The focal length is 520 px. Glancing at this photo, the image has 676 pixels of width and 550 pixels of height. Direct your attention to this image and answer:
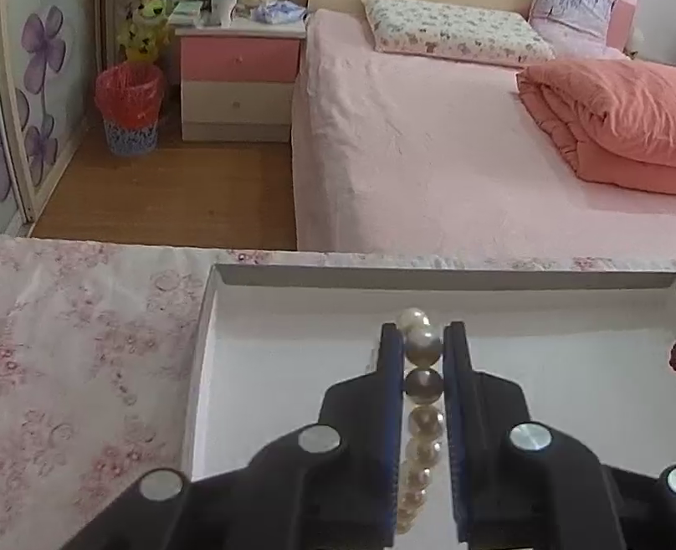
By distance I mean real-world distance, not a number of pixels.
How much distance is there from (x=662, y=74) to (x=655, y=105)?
0.633ft

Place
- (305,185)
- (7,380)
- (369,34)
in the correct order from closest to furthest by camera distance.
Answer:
1. (7,380)
2. (305,185)
3. (369,34)

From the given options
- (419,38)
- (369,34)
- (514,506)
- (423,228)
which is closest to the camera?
(514,506)

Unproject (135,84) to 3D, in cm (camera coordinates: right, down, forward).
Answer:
(-75.9, -65.8, 168.4)

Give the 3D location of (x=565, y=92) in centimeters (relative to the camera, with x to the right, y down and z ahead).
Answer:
(58.2, -46.8, 117.3)

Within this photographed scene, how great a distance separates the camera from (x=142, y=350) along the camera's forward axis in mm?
274

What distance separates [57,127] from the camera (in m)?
1.562

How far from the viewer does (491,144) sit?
46.19 inches

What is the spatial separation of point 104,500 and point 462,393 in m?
0.195

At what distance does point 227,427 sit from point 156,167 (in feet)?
5.438

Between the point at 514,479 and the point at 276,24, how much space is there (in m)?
1.827

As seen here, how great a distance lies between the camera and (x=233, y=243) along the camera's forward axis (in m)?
1.481

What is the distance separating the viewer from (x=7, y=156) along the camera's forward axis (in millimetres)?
1255

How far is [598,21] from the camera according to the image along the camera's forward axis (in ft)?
5.870

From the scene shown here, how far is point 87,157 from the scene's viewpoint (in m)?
1.730

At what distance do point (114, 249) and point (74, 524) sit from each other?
193mm

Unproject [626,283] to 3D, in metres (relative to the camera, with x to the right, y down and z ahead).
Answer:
(0.198, 0.010, 0.317)

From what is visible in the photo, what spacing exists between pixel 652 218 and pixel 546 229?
12.58 inches

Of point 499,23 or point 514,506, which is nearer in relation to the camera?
point 514,506

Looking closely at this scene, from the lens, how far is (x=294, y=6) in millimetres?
1737

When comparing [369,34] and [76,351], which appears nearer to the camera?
[76,351]

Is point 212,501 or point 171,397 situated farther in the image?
point 171,397

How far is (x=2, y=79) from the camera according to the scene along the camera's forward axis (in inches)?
43.95
